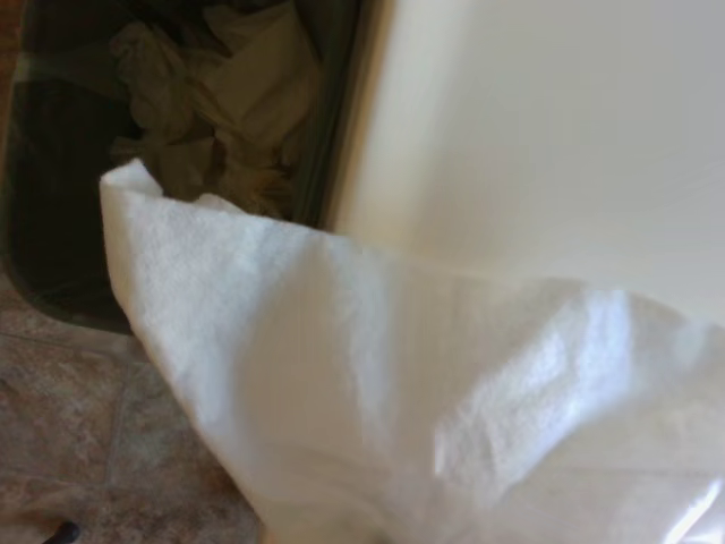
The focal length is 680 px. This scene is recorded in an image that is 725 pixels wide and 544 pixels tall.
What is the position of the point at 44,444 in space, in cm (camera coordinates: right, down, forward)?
(-47.1, 24.3, 98.7)

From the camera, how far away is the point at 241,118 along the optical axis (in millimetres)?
735

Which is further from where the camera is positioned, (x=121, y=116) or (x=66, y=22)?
(x=121, y=116)

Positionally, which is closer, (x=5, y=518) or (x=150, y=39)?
(x=150, y=39)

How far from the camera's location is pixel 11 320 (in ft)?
3.136

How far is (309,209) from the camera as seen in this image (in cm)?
61.1

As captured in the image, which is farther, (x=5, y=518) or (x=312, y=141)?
(x=5, y=518)

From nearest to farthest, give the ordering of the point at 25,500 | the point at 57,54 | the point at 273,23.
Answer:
1. the point at 57,54
2. the point at 273,23
3. the point at 25,500

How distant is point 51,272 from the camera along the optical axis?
1.979 ft

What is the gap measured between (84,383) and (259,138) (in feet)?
1.557

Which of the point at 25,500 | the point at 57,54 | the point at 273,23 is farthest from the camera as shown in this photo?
the point at 25,500

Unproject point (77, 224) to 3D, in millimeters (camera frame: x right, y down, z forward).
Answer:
(-281, -49, 653)

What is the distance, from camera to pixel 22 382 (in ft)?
3.184

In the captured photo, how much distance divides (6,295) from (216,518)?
44.0 cm

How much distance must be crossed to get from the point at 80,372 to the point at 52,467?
0.151 metres

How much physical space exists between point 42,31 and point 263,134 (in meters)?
0.243

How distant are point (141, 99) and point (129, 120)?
31 mm

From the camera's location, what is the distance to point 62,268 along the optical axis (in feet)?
2.018

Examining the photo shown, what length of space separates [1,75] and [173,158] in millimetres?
326

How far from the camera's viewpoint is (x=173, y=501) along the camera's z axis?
1.013 metres

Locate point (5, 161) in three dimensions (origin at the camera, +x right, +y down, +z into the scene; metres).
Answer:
(-0.303, -0.095, 0.566)

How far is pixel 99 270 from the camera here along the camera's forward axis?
2.119 ft

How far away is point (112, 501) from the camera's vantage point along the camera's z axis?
1.008m
